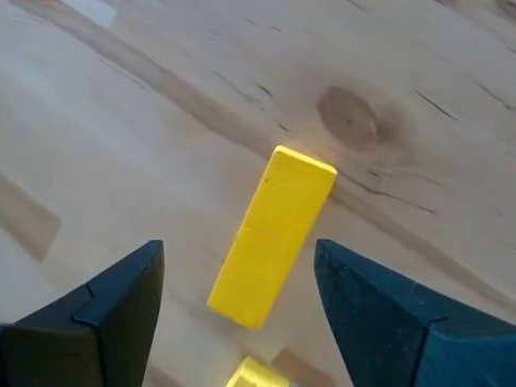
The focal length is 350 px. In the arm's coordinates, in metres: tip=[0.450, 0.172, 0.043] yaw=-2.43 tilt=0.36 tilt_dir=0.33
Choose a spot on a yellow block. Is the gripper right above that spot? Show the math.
Yellow block: at (297, 181)
Where the gripper would land: (262, 224)
Offset right in the picture ≈ 0.012 m
Offset up in the picture ≈ 0.019 m
Picture right, in the arm's axes = (cos(yaw), sin(yaw)) = (cos(-2.43), sin(-2.43)) = (-0.757, -0.653)
Picture up, in the arm's axes = (-sin(yaw), cos(yaw)) = (0.653, -0.757)
Move = offset right × picture right + offset up × picture up = 0.012 × (-0.757, -0.653) + 0.019 × (0.653, -0.757) = (0.003, -0.022) m
New position = tip + move = (0.450, 0.172) + (0.003, -0.022) = (0.453, 0.150) m
Length of the move = √(0.003² + (-0.022)²) = 0.022 m
Lined up (within 0.02 m)? 0.022 ≥ 0.02, so no
